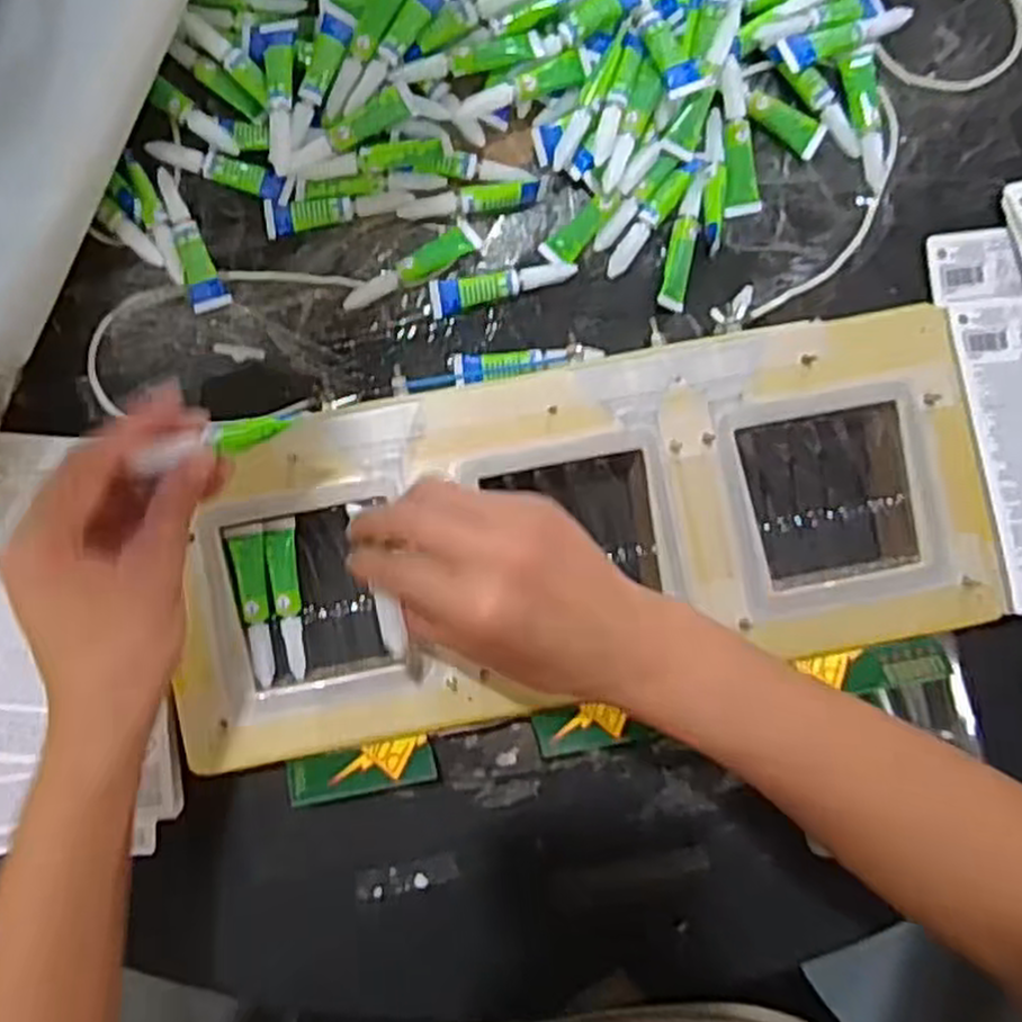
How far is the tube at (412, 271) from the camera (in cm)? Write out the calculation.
Edges: (349, 311), (476, 231)
Physical span ≈ 8.3 cm
Span in pixels = √((476 - 349)² + (311 - 231)²) = 150 px
Focal length ≈ 860 px
Distance = focal length × physical span / span in pixels = 860 × 8.3 / 150 = 47.6 cm
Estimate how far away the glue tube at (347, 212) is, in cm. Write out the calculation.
Edges: (263, 211), (414, 199)
Physical span ≈ 8.4 cm
Span in pixels = √((414 - 263)² + (211 - 199)²) = 151 px
Distance = focal length × physical span / span in pixels = 860 × 8.4 / 151 = 47.8 cm
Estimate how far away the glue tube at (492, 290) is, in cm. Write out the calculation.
Edges: (425, 310), (576, 265)
Physical span ≈ 8.7 cm
Span in pixels = √((576 - 425)² + (310 - 265)²) = 158 px
Distance = focal length × physical span / span in pixels = 860 × 8.7 / 158 = 47.4 cm
